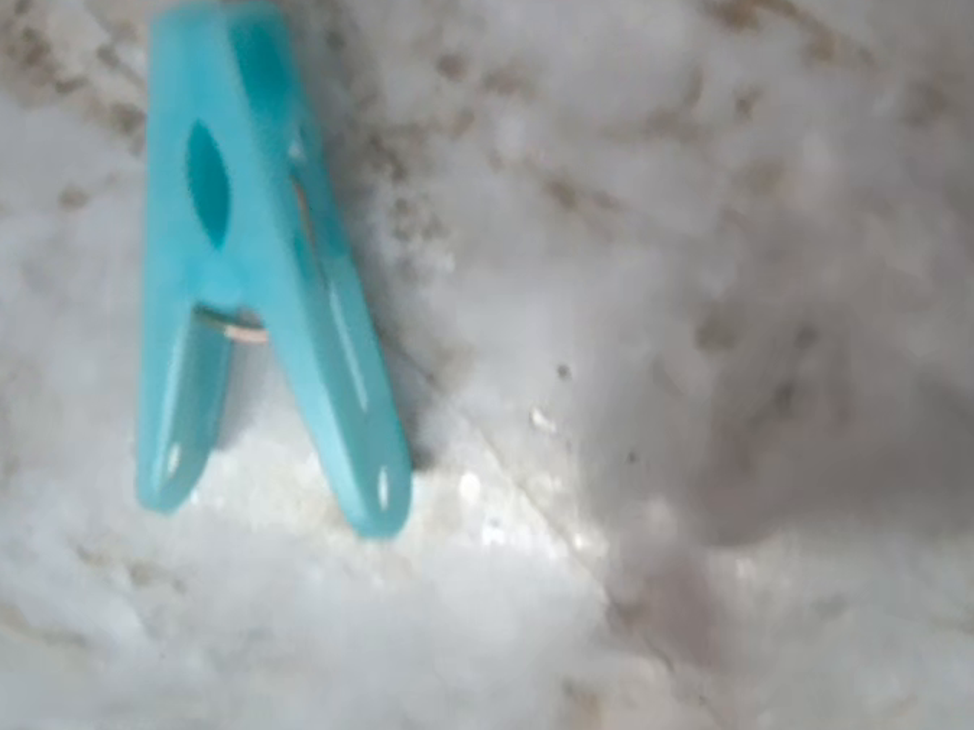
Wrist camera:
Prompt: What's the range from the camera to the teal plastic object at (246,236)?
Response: 3.8 inches

